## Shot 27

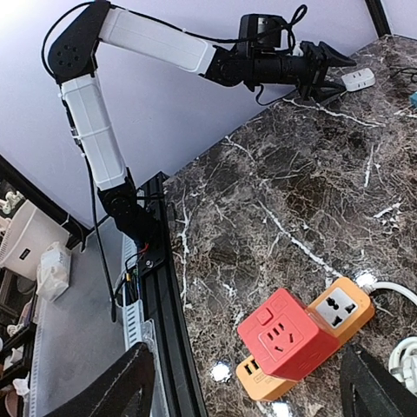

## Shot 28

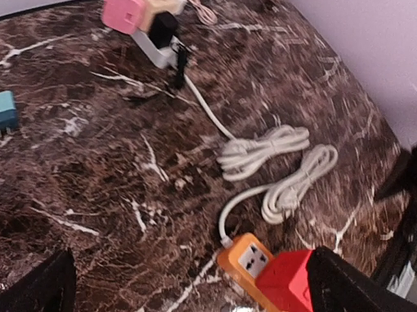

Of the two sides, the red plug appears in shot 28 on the right.
